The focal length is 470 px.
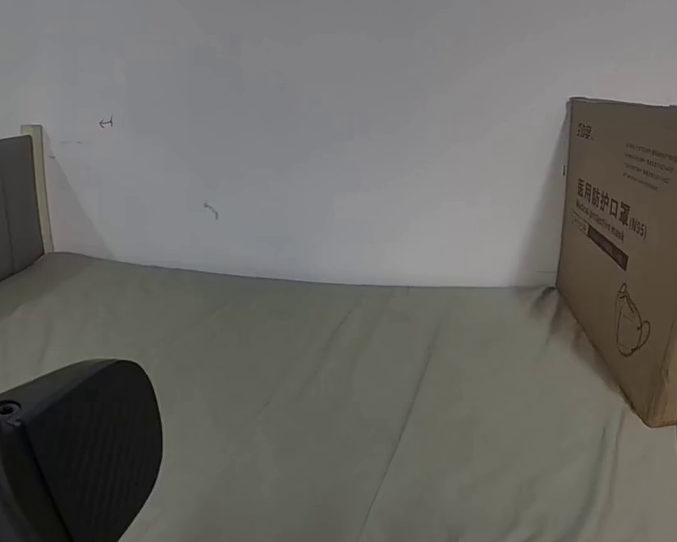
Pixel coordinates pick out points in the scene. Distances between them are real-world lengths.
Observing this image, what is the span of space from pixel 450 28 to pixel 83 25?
3.425ft

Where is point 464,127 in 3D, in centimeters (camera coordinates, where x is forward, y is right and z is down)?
(106.2, 30.3, -34.2)

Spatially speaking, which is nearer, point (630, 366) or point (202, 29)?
point (630, 366)

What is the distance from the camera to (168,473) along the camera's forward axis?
0.59 meters

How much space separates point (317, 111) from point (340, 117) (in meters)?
0.06

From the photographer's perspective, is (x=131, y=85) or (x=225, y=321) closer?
(x=225, y=321)

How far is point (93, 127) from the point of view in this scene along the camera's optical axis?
120.9cm

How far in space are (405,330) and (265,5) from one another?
0.84 meters

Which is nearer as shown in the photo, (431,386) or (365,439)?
(365,439)

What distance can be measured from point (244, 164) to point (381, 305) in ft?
1.63

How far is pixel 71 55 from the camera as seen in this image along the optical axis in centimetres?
114.2

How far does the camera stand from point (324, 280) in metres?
1.26

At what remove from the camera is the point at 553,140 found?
3.413 ft

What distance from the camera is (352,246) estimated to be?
121.4 cm

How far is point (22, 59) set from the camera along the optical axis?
3.836 ft

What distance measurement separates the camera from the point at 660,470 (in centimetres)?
52.7

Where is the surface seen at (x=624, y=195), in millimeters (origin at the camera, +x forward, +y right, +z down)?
(735, 517, -115)

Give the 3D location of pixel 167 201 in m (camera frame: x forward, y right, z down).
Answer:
(1.249, -0.477, -0.171)

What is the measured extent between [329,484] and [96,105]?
115.3cm

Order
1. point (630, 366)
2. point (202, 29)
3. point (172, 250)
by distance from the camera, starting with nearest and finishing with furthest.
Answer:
point (630, 366), point (202, 29), point (172, 250)

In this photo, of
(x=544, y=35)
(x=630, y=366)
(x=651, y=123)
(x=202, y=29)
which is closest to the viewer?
(x=651, y=123)

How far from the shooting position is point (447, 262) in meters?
1.20

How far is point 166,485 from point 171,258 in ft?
2.74
